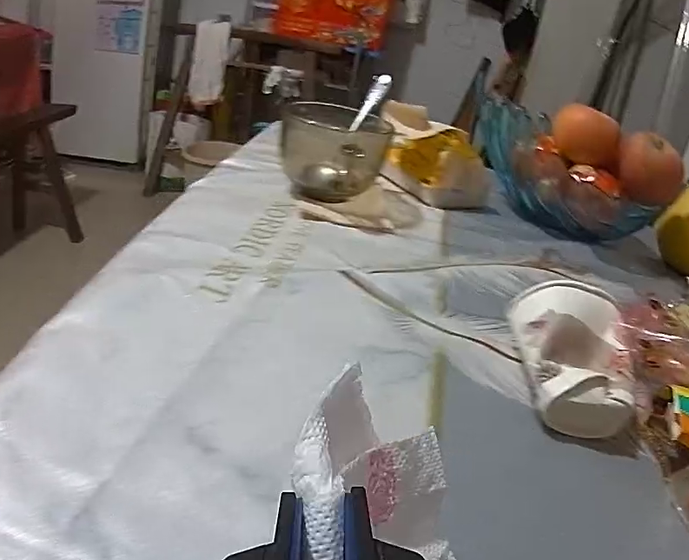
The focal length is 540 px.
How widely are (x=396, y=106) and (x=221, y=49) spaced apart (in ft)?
5.413

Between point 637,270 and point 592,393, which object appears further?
point 637,270

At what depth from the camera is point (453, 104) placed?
240.0 centimetres

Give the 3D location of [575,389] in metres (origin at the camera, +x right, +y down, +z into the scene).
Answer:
(0.125, 0.055, 0.265)

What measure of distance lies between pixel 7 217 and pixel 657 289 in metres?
2.101

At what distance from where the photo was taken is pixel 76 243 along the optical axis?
172.2cm

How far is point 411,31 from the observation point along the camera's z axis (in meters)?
2.255

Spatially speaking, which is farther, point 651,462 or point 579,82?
point 579,82

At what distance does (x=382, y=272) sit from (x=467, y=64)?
223.3 centimetres

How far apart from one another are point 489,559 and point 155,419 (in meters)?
0.159

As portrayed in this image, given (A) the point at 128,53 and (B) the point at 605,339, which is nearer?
(B) the point at 605,339

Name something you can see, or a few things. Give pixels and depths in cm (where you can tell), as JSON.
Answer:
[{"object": "table", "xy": [21, 442], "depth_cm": 19.2}, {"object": "tissue", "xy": [368, 459]}]

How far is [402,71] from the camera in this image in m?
2.349

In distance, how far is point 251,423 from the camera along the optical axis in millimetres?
235

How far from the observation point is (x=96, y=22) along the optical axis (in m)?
2.054

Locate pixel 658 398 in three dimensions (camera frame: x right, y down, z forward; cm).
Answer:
(20.2, 6.8, 29.5)

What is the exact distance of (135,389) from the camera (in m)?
0.237

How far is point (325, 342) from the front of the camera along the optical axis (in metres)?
0.303
